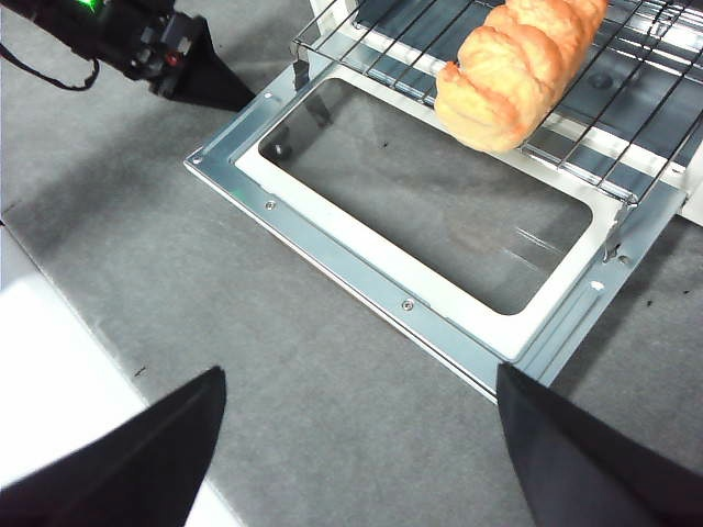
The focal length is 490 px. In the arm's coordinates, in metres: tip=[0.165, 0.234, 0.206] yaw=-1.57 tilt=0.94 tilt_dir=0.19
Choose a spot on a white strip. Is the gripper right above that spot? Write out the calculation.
White strip: at (66, 384)
Where the gripper would land: (440, 480)
Error right in the picture ≈ -0.252 m
Error up in the picture ≈ 0.065 m
Picture right, in the arm's axes = (cos(yaw), sin(yaw)) = (cos(-1.57), sin(-1.57)) = (0.001, -1.000)
Picture up, in the arm's axes = (-sin(yaw), cos(yaw)) = (1.000, 0.001)
Move = error right · picture right + error up · picture up = -0.252 · (0.001, -1.000) + 0.065 · (1.000, 0.001) = (0.065, 0.252) m
Target = tip + move = (0.165, 0.234) + (0.065, 0.252) = (0.230, 0.486) m
Length of the move = √(0.065² + 0.252²) = 0.260 m
Lined up (within 0.02 m)? 0.260 ≥ 0.02, so no
